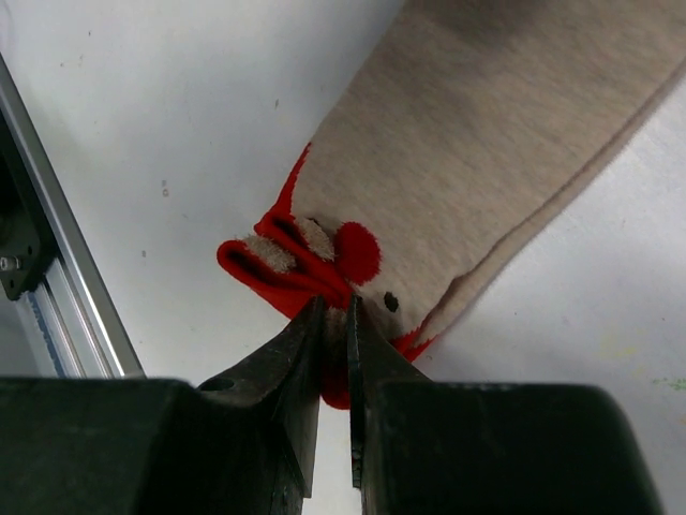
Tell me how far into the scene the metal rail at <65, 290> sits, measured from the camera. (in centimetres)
27.9 cm
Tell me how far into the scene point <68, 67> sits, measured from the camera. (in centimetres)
26.7 cm
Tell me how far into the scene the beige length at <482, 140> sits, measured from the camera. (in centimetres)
12.8 cm
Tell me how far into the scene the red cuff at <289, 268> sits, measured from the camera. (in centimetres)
15.0 cm
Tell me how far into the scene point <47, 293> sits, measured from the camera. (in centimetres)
29.5 cm
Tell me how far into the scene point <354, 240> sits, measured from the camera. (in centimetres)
14.7 cm
